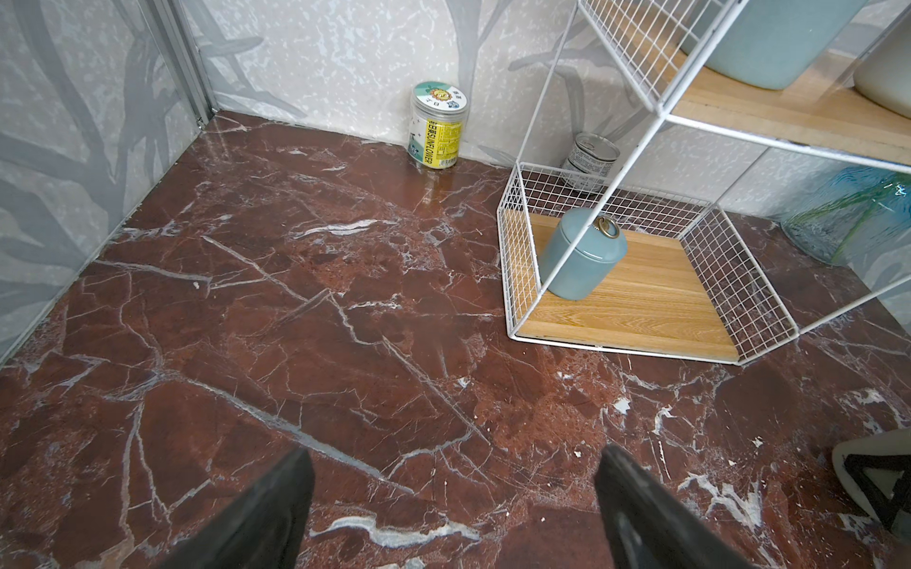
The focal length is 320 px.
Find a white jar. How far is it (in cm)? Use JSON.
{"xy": [438, 99], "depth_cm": 44.5}
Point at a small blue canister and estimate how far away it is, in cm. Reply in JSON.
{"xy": [599, 252], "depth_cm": 32.6}
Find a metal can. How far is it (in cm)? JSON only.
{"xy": [593, 157], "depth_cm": 49.9}
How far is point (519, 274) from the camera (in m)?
0.40
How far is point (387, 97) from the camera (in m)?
0.49
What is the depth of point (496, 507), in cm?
26.5
